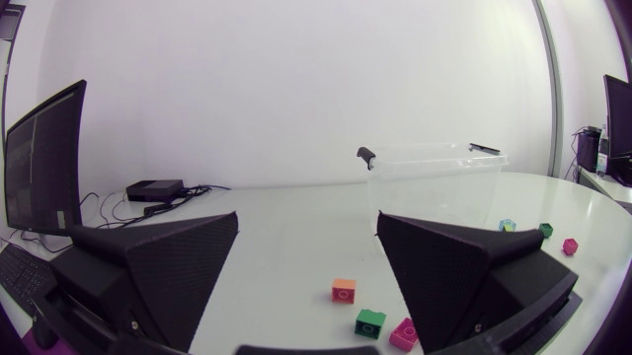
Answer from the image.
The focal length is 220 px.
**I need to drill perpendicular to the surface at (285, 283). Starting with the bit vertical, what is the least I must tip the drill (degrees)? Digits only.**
0

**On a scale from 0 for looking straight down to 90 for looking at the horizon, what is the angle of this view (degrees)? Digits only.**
74

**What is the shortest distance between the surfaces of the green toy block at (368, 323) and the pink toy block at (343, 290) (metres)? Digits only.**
0.05

